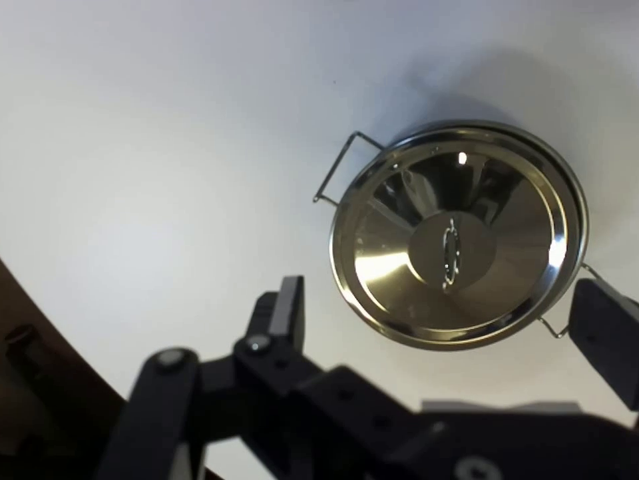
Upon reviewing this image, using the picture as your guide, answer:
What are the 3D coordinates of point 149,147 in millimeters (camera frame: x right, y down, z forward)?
(-82, -45, 240)

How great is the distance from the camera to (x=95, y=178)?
0.251 meters

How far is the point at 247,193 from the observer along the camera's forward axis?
24.4cm

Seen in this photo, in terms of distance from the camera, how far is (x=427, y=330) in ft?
0.714

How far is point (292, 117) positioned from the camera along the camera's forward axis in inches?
8.85

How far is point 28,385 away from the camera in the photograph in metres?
1.280

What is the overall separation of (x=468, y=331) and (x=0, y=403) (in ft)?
5.413

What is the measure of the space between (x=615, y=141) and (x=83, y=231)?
0.265 meters

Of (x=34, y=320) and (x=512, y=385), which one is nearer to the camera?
(x=512, y=385)

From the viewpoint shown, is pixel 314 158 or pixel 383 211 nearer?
pixel 383 211

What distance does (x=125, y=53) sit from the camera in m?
0.223

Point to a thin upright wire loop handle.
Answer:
[452, 257]

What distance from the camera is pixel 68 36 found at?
0.224 m

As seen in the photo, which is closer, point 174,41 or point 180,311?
point 174,41

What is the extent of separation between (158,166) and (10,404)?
1.548 metres

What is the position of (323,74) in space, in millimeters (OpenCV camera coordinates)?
(2, -73, 215)

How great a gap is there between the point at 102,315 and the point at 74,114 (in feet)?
0.373

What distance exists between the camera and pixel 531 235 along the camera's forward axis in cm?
19.7
